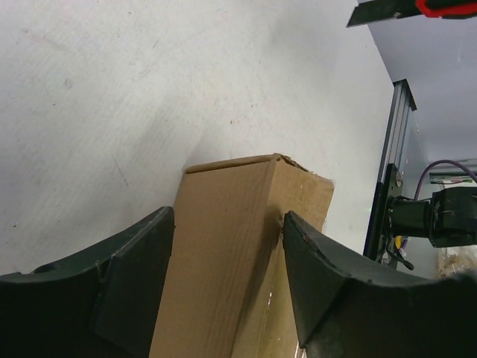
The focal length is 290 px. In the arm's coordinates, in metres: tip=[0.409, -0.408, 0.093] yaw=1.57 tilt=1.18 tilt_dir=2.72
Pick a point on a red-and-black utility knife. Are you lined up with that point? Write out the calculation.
Red-and-black utility knife: at (381, 14)
Going straight down, the gripper lands at: (154, 215)
Offset right in the image ~ 0.101 m
Offset up in the image ~ 0.140 m
Image right, in the arm's axes = (cos(yaw), sin(yaw)) = (cos(1.57), sin(1.57)) = (0.001, 1.000)
Image up, in the arm's axes = (-sin(yaw), cos(yaw)) = (-1.000, 0.001)
Move = offset right * image right + offset up * image up = 0.101 * (0.001, 1.000) + 0.140 * (-1.000, 0.001) = (-0.140, 0.101) m
Goal = tip + move = (0.409, -0.408) + (-0.140, 0.101) = (0.269, -0.307) m
Length of the move = sqrt((-0.140)**2 + 0.101**2) = 0.173 m
Lined up (within 0.02 m)? 0.173 >= 0.02, so no
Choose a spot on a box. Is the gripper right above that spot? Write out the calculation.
Box: at (226, 307)
Going straight down, the gripper lands at: (154, 215)
Offset right in the image ~ -0.003 m
Offset up in the image ~ -0.044 m
Image right, in the arm's axes = (cos(yaw), sin(yaw)) = (cos(1.57), sin(1.57)) = (0.001, 1.000)
Image up, in the arm's axes = (-sin(yaw), cos(yaw)) = (-1.000, 0.001)
Move = offset right * image right + offset up * image up = -0.003 * (0.001, 1.000) + (-0.044) * (-1.000, 0.001) = (0.044, -0.003) m
Goal = tip + move = (0.409, -0.408) + (0.044, -0.003) = (0.453, -0.411) m
Length of the move = sqrt(0.044**2 + (-0.003)**2) = 0.044 m
Lined up (within 0.02 m)? 0.044 >= 0.02, so no
